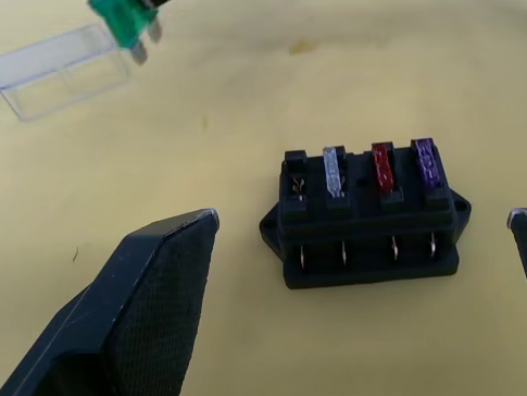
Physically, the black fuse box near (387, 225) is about 78 mm in length.
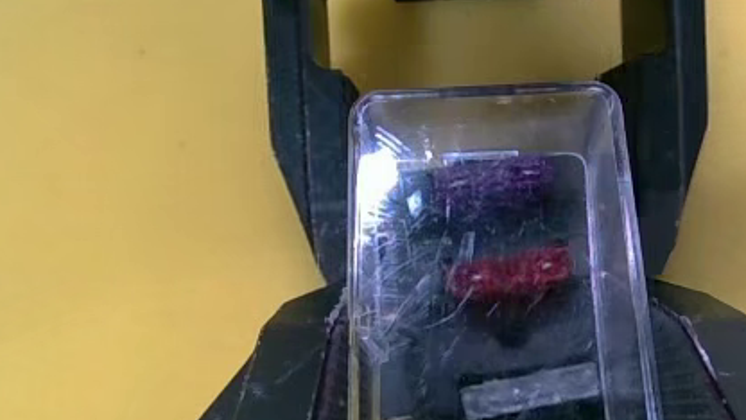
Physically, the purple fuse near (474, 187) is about 16 mm in length.
